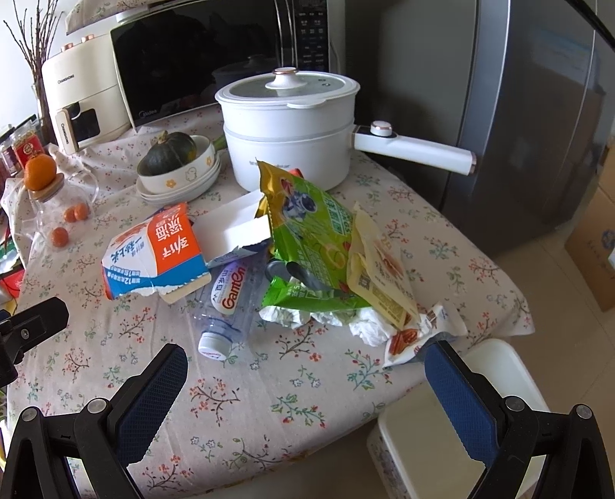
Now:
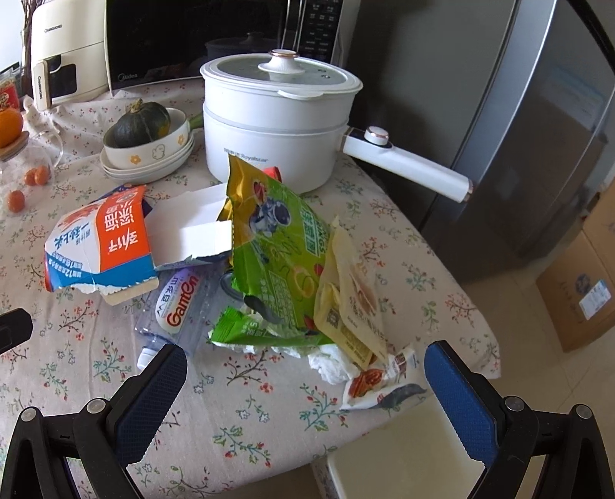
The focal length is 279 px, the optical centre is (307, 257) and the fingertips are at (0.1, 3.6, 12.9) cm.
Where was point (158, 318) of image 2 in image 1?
[214, 304]
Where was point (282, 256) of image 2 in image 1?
[313, 236]
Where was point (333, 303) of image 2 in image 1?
[362, 268]
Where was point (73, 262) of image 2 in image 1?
[131, 271]
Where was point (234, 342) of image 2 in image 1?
[282, 305]
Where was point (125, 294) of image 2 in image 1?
[182, 291]
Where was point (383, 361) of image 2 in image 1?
[416, 319]
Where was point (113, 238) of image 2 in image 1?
[166, 245]
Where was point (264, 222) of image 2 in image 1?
[294, 210]
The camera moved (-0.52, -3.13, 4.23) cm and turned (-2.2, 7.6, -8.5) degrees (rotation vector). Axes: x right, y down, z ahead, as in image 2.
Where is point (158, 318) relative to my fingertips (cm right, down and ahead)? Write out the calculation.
Same point in image 1: (214, 304)
Lens distortion: too large to triangulate
Estimated depth ≈ 20.6 cm
Right of the camera ≈ -12.5 cm
Down from the camera ≈ 5.1 cm
From the fingertips = (right, down, depth) - fingertips = (-12.5, 5.1, 20.6) - (0.1, 3.6, 12.9) = (-12.6, 1.5, 7.7) cm
Between the fingers? no
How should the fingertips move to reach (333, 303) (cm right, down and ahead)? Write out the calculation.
Same point in image 1: (362, 268)
Lens distortion: small
Without the rotation = (362, 268) rotated by (2.2, -7.6, 8.5) degrees = (323, 262)
Disparity in y = 262 - 303 = -41 px
Pixels from centre = 262 - 257 = 5 px
Depth = (focal length * move down - pixels from centre * move ahead) / disparity = (279 * (-3.13) - 5 * 4.23) / (-41) = (-873.27 - 21.15) / (-41) = -894.42 / (-41) = 21.8 cm
Right of the camera = (x - centre x) * depth / focal length = (333 - 307) * 21.8 / 279 = 2.0 cm
Down from the camera = (y - centre y) * depth / focal length = (303 - 257) * 21.8 / 279 = 3.6 cm
From the fingertips = (right, down, depth) - fingertips = (2.0, 3.6, 21.8) - (0.1, 3.6, 12.9) = (1.9, 0.0, 8.9) cm
Between the fingers? no
